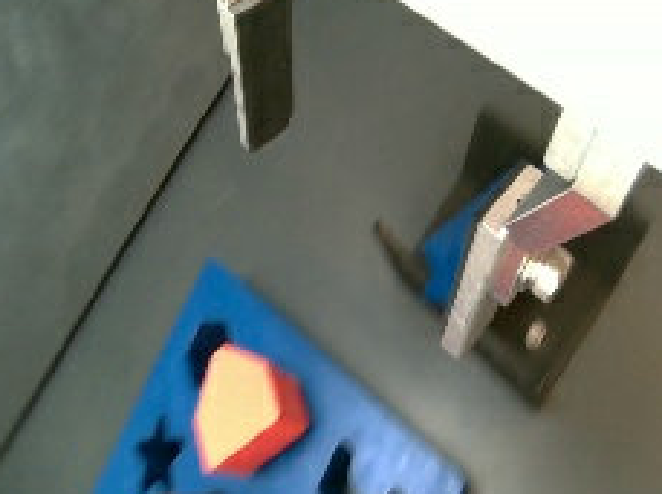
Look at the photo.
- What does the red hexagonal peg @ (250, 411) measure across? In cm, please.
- 7 cm.
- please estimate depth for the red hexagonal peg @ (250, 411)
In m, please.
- 0.26 m.
